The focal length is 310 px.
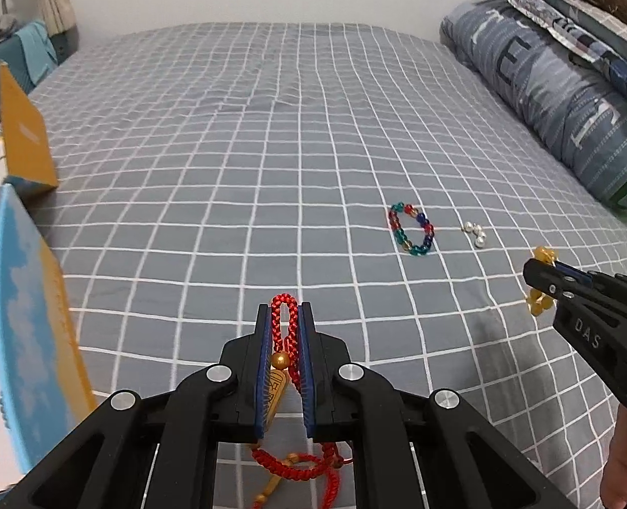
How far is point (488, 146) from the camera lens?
526 millimetres

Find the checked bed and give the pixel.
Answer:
(285, 164)

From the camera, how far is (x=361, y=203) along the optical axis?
355 millimetres

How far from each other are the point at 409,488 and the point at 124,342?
24.2 centimetres

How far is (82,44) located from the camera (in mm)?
751

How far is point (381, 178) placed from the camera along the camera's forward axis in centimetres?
39.5

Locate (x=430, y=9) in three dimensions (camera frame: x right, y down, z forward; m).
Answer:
(0.460, -0.886, 0.811)

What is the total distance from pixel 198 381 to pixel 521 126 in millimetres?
916

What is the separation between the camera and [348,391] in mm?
70

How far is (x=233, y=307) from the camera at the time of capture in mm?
248

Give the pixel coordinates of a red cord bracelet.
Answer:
(285, 319)

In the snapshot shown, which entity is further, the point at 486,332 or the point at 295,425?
the point at 486,332

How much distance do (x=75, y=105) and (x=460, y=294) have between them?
0.847 metres

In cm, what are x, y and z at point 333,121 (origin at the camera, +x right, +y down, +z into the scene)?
(3.8, -23.0, 50.2)

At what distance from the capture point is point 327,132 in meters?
0.471

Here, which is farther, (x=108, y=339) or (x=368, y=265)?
(x=368, y=265)

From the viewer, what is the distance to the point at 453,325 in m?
0.256

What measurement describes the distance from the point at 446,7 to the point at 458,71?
32.9 centimetres

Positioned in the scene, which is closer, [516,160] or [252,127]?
[252,127]
